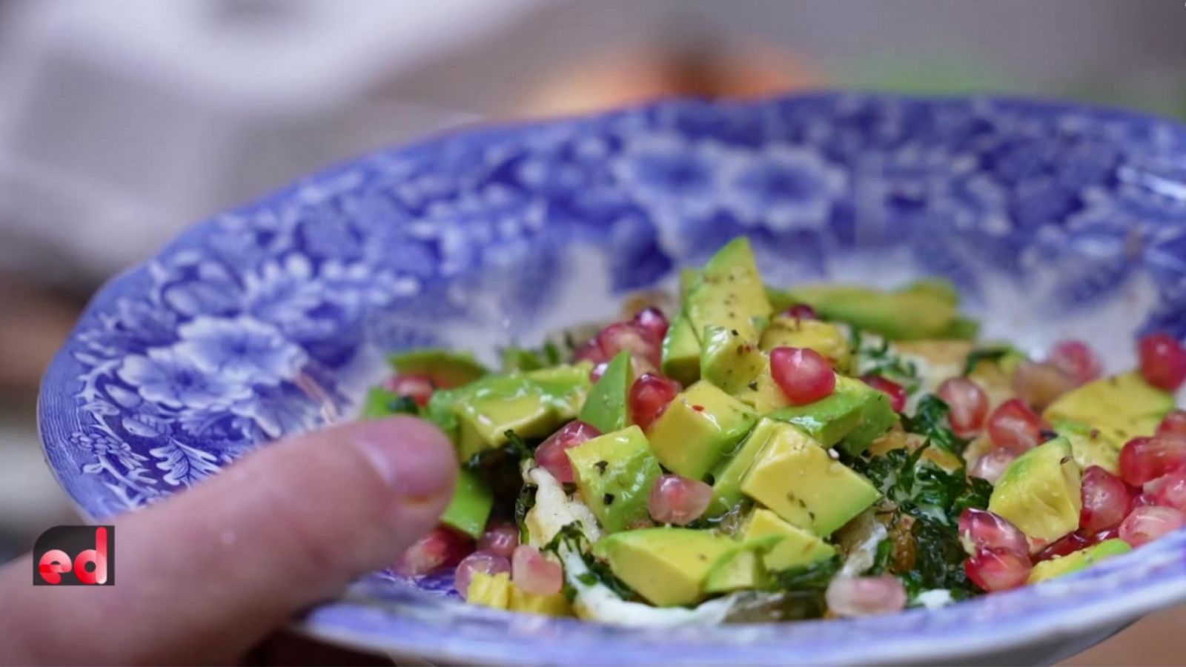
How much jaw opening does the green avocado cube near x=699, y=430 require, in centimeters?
1.5 centimetres
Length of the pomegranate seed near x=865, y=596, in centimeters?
1.1 centimetres
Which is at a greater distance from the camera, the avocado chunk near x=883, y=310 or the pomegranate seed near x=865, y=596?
the avocado chunk
